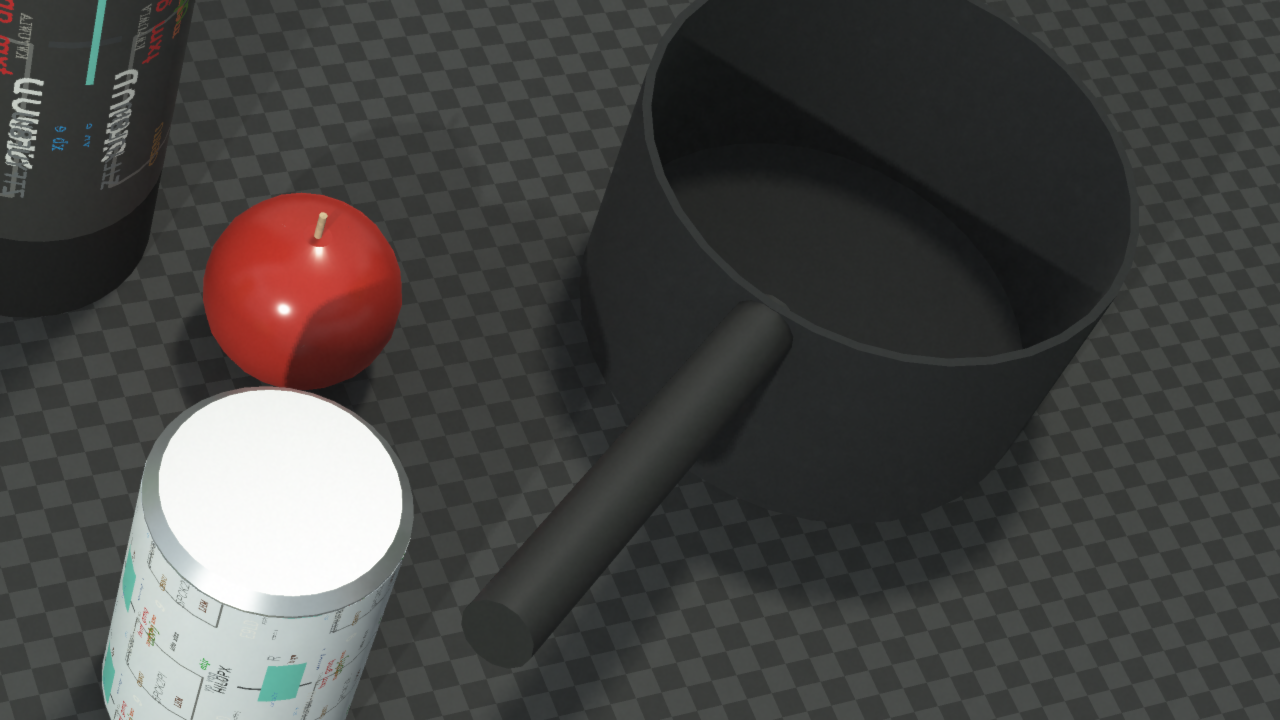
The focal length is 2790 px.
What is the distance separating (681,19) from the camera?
919 millimetres

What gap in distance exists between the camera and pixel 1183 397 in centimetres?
100.8

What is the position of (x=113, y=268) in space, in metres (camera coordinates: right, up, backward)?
(-0.170, 0.030, -0.902)

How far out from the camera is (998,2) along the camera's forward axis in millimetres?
1106

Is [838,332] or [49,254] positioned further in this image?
[838,332]

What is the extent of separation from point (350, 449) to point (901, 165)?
0.324 meters

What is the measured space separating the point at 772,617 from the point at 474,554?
9.9cm

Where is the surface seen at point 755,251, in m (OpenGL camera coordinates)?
(0.041, 0.038, -0.990)

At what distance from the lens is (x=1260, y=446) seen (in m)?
1.003

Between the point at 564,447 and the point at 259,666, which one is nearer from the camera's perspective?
the point at 259,666

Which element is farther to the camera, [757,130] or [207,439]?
[757,130]

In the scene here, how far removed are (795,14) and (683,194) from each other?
0.078m

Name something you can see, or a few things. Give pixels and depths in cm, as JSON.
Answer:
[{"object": "can", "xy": [256, 562], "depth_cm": 73.8}]

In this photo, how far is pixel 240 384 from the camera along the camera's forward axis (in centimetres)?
90.5

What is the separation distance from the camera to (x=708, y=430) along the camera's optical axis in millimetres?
815

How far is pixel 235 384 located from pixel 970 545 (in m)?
0.252

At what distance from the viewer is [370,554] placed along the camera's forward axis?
0.749 metres

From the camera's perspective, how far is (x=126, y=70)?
81.8 cm
